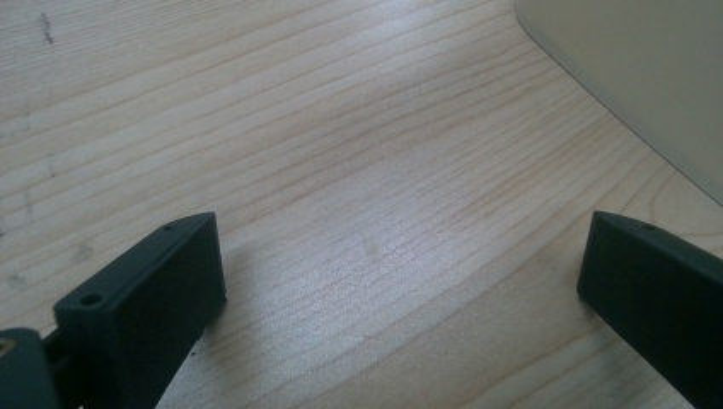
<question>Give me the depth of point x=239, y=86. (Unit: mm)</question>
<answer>129</answer>
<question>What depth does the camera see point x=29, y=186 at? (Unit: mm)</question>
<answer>111</answer>
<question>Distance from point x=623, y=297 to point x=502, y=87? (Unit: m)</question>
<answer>0.080</answer>
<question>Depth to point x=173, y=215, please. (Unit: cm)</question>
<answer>10.7</answer>
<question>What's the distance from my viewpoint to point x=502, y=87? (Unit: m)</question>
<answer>0.128</answer>
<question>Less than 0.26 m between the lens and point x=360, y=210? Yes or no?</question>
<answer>yes</answer>
